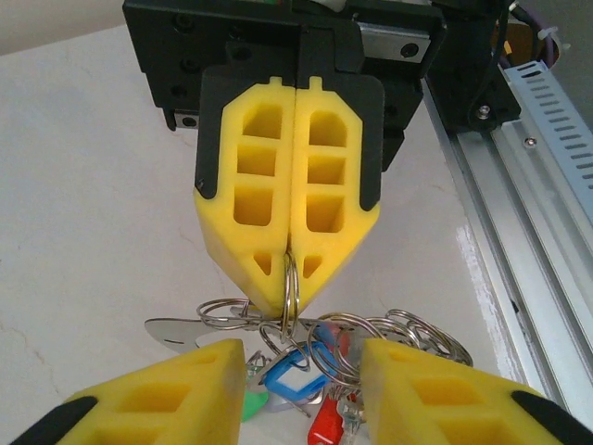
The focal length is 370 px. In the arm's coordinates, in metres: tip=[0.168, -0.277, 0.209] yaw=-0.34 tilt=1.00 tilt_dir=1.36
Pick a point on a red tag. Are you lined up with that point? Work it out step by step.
Red tag: at (326, 422)
Where the gripper would land if lowered vertically: (361, 408)
Gap right in the picture ≈ -0.023 m
Gap up in the picture ≈ -0.008 m
Picture right, in the arm's axes = (cos(yaw), sin(yaw)) = (cos(-0.34), sin(-0.34)) = (0.943, -0.333)
Picture up, in the arm's axes = (-sin(yaw), cos(yaw)) = (0.333, 0.943)
Move = gap right · picture right + gap up · picture up = -0.023 · (0.943, -0.333) + (-0.008) · (0.333, 0.943) = (-0.024, 0.000) m
Goal = tip + move = (0.168, -0.277) + (-0.024, 0.000) = (0.144, -0.277) m
Length of the move = √((-0.024)² + 0.000²) = 0.024 m
Lined up (within 0.02 m)? 0.024 ≥ 0.02, so no
